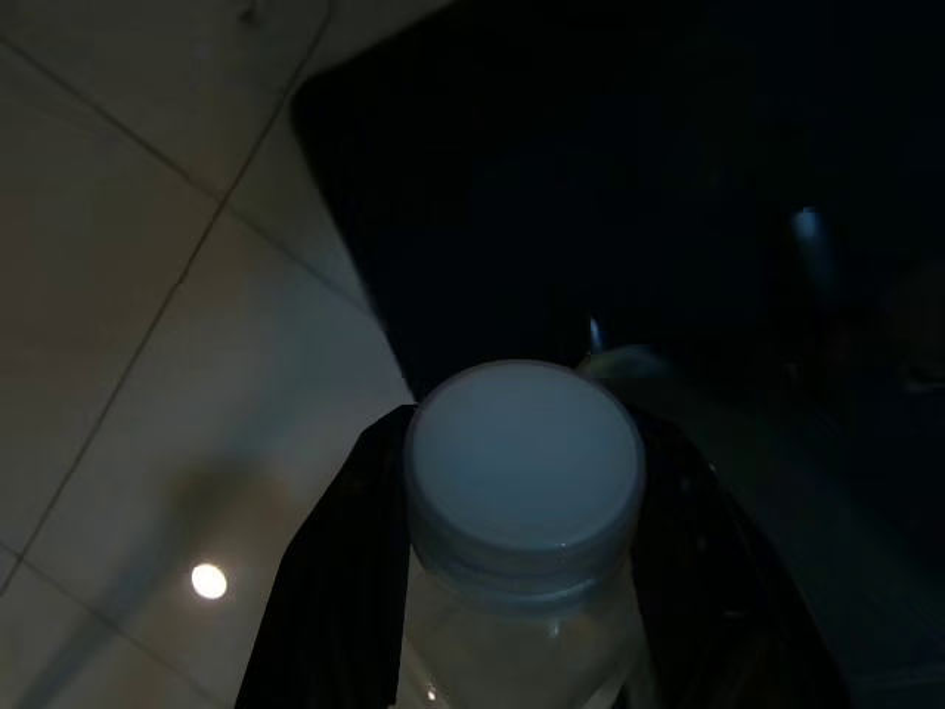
1. Before the grasp: does the white cap fit within a 6.6 centimetres grip aperture?
A: No B: Yes
B
2. Along the viewing direction, how far away is the white cap?
A: 5.4 centimetres B: 8.4 centimetres
B
